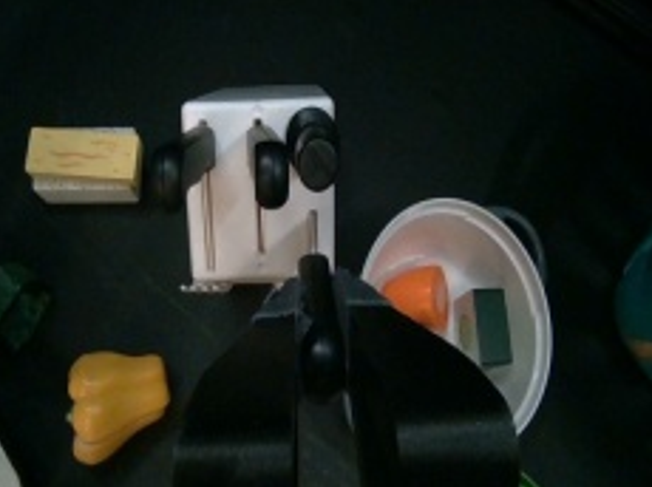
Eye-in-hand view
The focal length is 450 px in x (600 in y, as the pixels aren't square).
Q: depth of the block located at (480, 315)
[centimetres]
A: 29.0
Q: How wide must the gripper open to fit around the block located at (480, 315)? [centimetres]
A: 3.3
